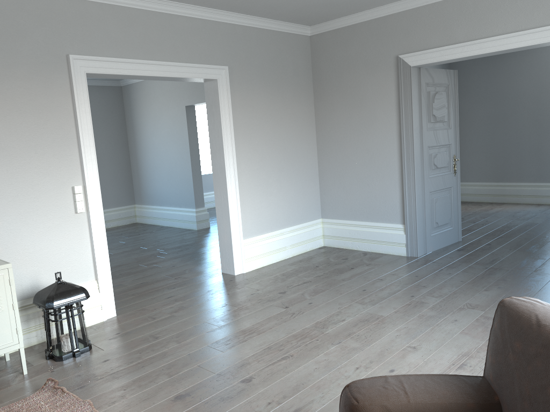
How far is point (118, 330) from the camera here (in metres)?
3.81

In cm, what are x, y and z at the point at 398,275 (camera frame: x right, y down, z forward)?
(122, 71, 468)

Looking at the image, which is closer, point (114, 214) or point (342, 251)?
point (342, 251)

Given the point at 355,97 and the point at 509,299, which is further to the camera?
the point at 355,97

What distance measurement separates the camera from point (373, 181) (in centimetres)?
557

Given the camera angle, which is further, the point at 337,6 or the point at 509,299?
the point at 337,6

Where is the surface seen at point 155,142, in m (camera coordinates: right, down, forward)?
(-2.16, -1.09, 8.61)

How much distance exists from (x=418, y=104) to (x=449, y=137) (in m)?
0.72

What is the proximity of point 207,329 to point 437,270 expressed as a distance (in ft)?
7.93

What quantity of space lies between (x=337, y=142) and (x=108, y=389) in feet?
12.9

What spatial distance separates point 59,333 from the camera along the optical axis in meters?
3.30

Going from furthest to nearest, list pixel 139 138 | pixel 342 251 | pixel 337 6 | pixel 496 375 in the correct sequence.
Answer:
pixel 139 138 > pixel 342 251 > pixel 337 6 > pixel 496 375

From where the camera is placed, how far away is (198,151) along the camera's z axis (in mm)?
8068

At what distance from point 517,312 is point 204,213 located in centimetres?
688

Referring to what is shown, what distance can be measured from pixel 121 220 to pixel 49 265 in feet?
18.3

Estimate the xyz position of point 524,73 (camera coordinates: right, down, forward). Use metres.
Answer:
(4.15, -2.16, 7.93)

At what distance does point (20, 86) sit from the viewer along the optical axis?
354 cm

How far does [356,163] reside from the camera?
224 inches

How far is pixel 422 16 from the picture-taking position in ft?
16.0

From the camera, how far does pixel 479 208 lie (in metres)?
8.06

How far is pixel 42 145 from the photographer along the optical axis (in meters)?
3.67

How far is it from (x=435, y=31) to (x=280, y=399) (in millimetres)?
3901

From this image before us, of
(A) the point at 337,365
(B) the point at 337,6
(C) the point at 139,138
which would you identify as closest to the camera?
(A) the point at 337,365
